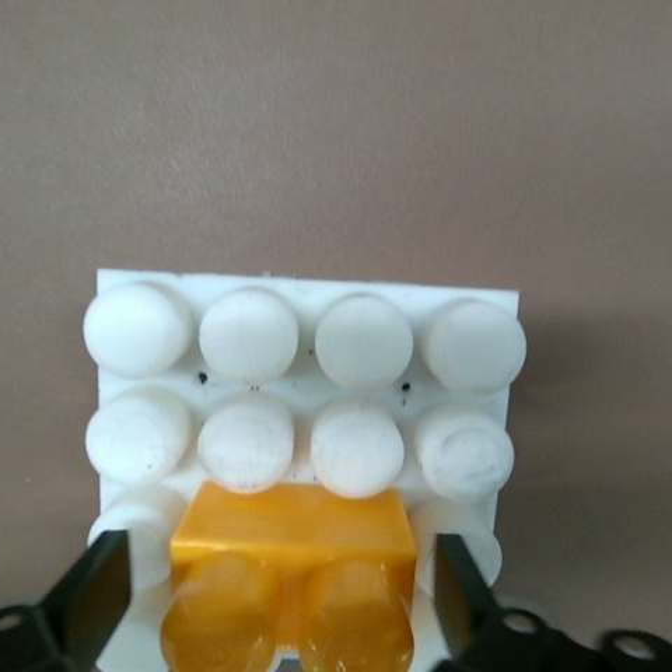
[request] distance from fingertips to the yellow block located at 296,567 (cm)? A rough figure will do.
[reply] 3 centimetres
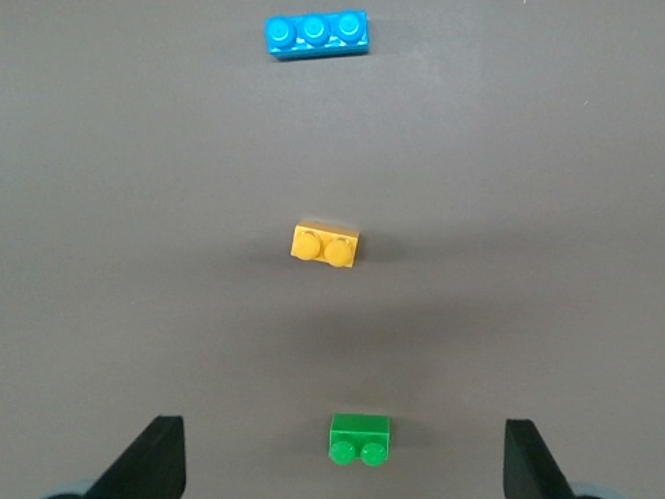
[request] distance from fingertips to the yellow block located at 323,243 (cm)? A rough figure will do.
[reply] 37 centimetres
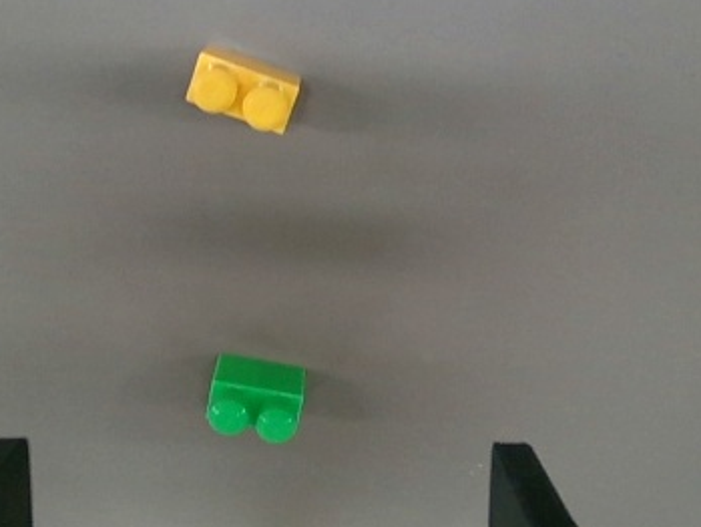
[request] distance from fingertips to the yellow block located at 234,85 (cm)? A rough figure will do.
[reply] 31 centimetres
